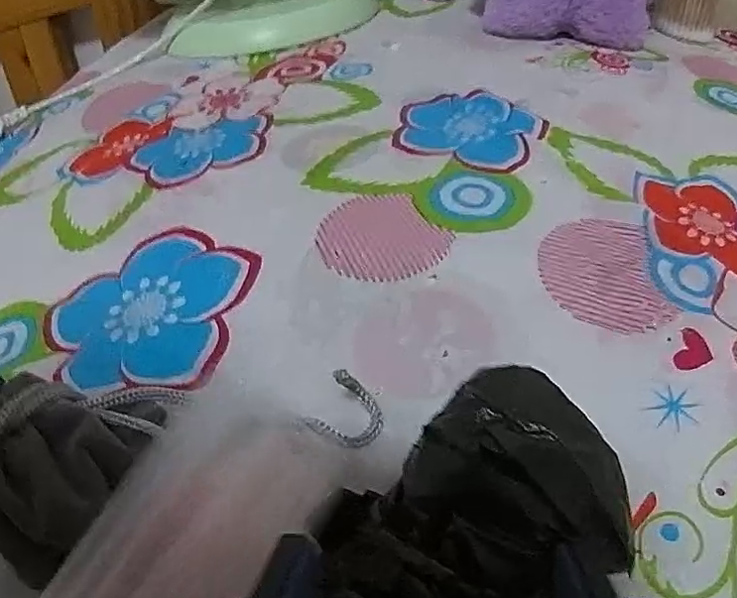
[request] I'd like to know the distance between pixel (674, 284) and pixel (306, 177). Use cm.
[reply] 16.2
[request] So how far away from us is pixel (364, 270) in this picture, in cm?
[reply] 22.2
[request] Tell me the distance between the camera and pixel (539, 250). Use cm.
[reply] 22.4
